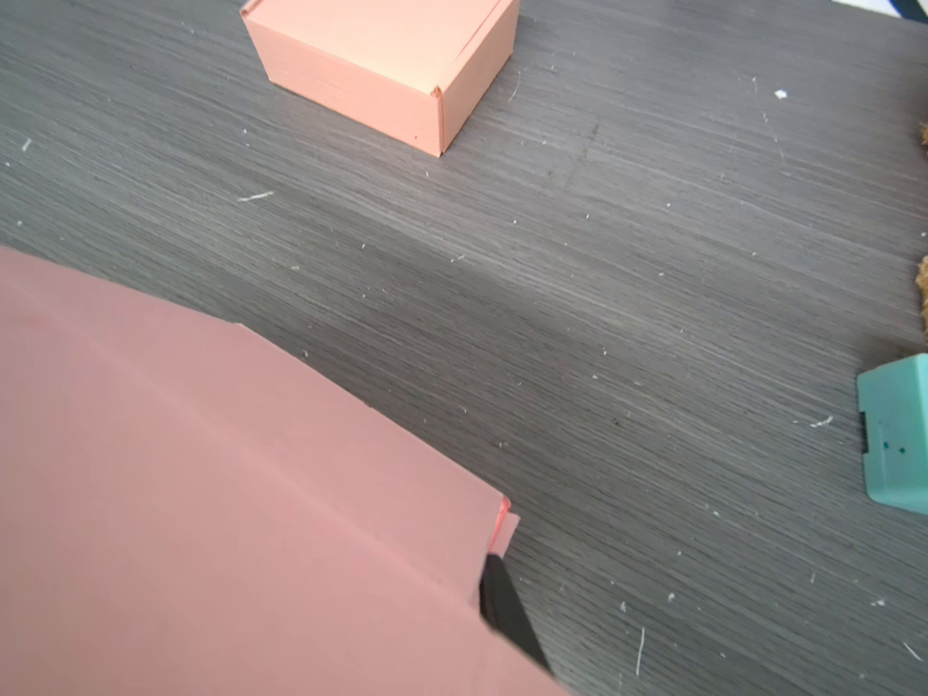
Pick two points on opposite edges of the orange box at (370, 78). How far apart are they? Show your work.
Actual span: about 16.1 cm
Endpoints: (269, 78), (494, 78)
Span in the image = 494 - 269 = 225 px
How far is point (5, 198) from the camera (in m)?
0.267
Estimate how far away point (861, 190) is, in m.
0.234
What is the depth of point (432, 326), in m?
0.218
